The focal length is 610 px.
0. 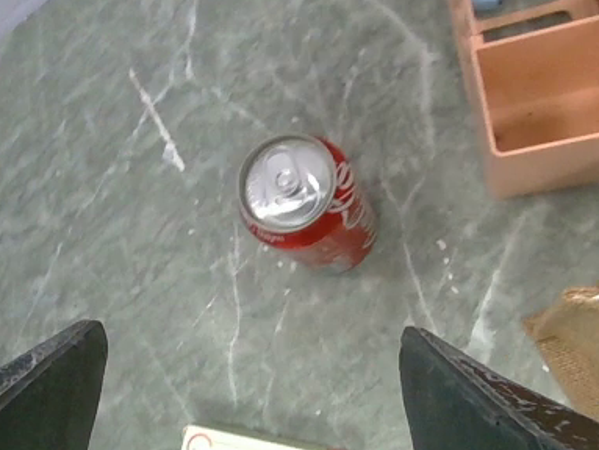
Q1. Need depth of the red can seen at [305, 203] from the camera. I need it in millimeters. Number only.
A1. 316

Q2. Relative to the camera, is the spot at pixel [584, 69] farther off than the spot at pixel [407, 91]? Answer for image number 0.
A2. nope

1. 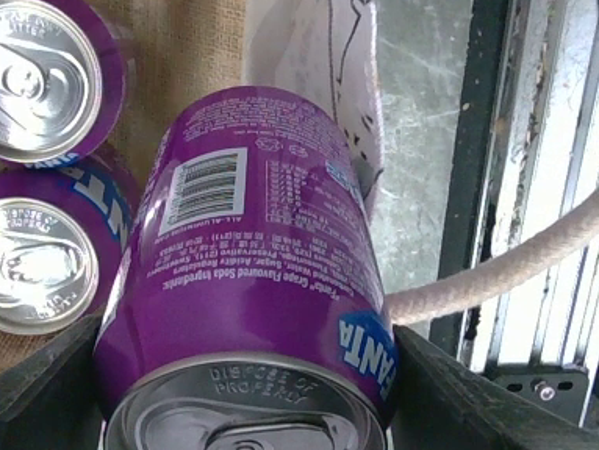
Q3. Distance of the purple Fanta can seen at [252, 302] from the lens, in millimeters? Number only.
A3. 108

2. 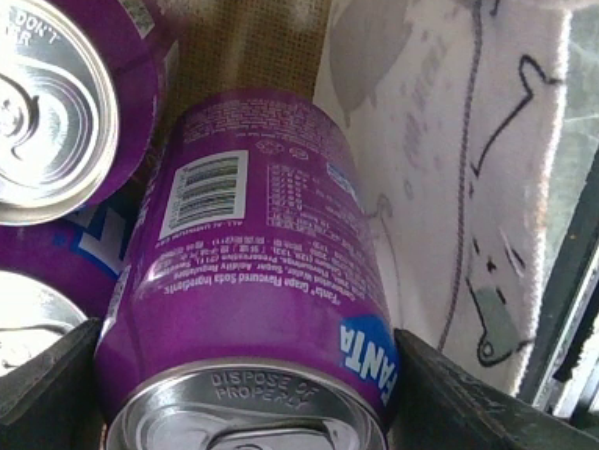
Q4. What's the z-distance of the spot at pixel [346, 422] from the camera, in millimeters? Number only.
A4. 111

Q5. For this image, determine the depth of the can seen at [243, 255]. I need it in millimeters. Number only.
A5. 116

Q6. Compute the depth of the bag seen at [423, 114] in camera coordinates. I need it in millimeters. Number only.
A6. 144

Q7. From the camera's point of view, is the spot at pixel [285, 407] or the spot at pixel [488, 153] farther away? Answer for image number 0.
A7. spot at pixel [285, 407]

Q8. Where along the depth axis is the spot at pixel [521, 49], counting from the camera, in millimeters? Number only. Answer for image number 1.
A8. 348

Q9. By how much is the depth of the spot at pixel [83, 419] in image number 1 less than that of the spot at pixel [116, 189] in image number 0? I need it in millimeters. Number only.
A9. 370

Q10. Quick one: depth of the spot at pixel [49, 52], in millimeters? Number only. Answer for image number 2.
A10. 123

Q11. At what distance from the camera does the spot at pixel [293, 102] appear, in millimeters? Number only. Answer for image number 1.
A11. 176

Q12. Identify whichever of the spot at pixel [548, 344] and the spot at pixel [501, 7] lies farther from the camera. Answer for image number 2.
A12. spot at pixel [548, 344]

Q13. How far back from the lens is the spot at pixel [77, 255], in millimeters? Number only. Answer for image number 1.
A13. 219

